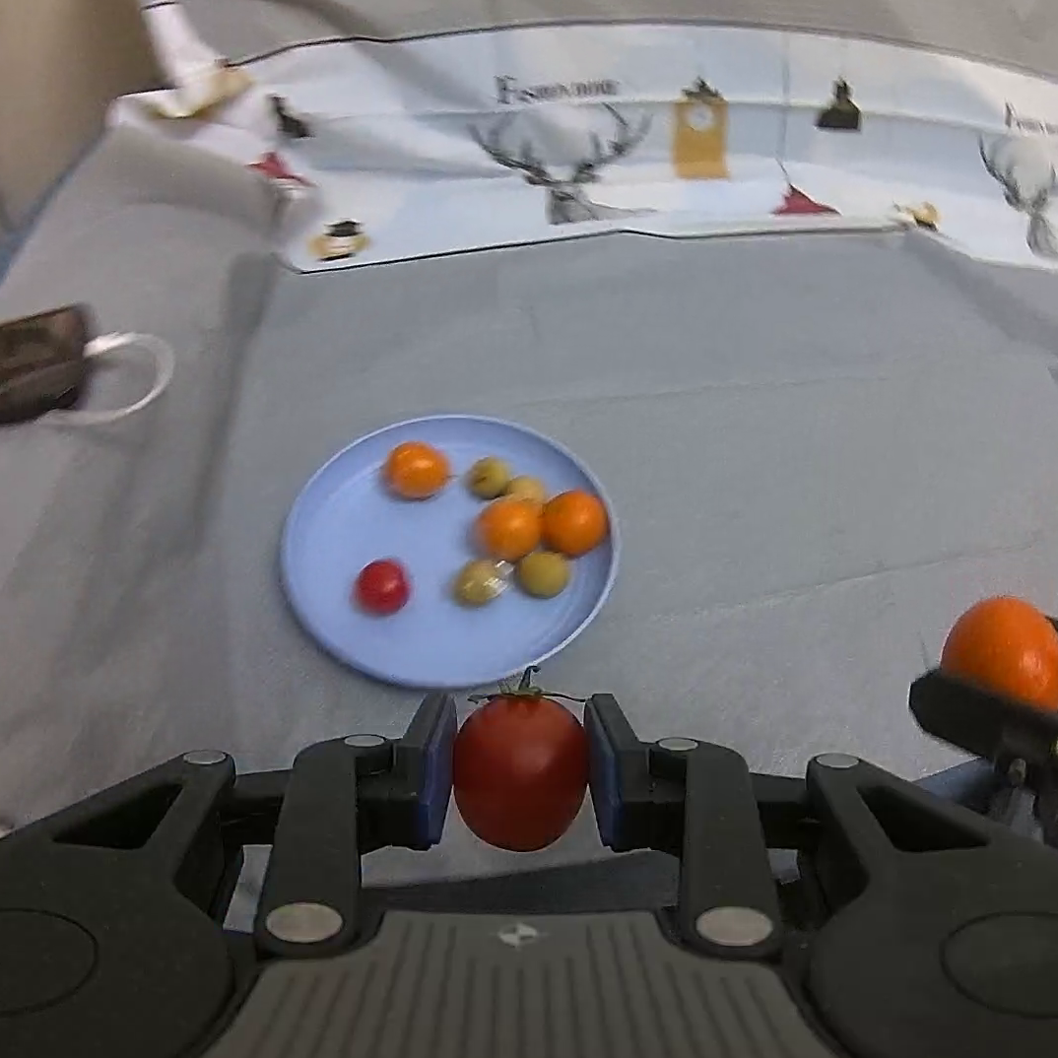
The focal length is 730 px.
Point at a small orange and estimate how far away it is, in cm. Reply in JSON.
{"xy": [574, 520], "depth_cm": 41.8}
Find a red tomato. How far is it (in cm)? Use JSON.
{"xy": [520, 757], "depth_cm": 12.7}
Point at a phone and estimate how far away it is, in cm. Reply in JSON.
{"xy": [22, 369], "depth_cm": 30.1}
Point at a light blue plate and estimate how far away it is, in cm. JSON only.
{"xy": [345, 520], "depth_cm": 44.2}
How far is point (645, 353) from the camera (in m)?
0.554
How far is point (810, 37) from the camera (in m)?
0.594
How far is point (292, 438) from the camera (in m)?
0.491
